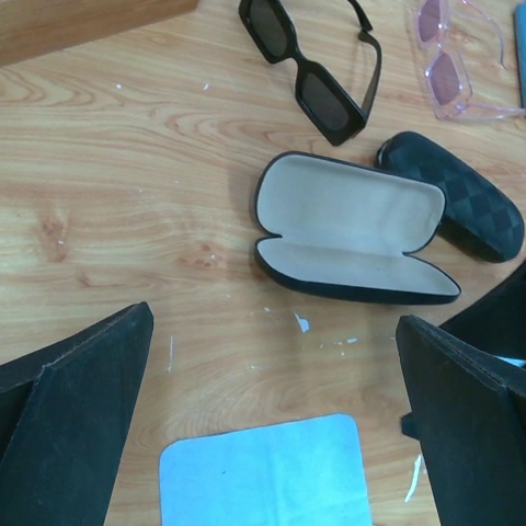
Relative to the hand, does the black case at pixel 482,224 fall on the left or right? right
How far forward of the tool tip is the black case at pixel 482,224, along the tool axis? 18.4 cm
Which way is the light blue cloth at pixel 290,473, left or right of the gripper jaws? right
